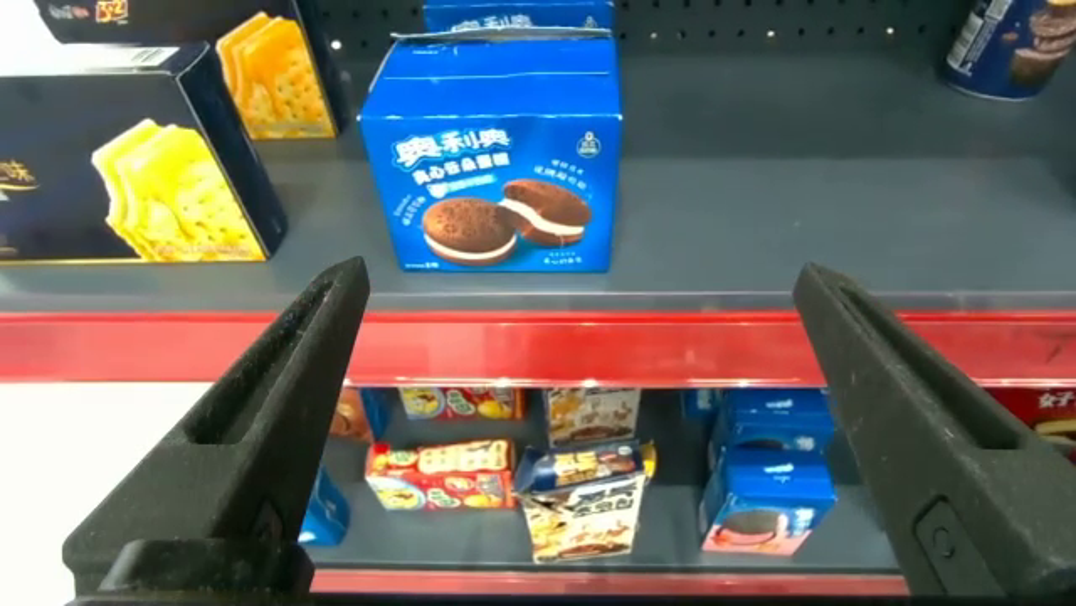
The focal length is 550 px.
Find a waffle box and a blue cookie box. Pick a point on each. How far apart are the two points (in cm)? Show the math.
Waffle box: pixel (137, 186), depth: about 24.1 cm
Blue cookie box: pixel (491, 111), depth: about 20.4 cm
Offset in the image plane: about 16.1 cm
Depth offset = 24.1 - 20.4 = 3.7 cm
Distance = sqrt(offset in the image plane^2 + depth offset^2) = sqrt(16.1^2 + 3.7^2) = 16.5 cm
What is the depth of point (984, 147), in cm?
34.7
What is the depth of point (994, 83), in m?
0.38
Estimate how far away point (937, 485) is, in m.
0.08
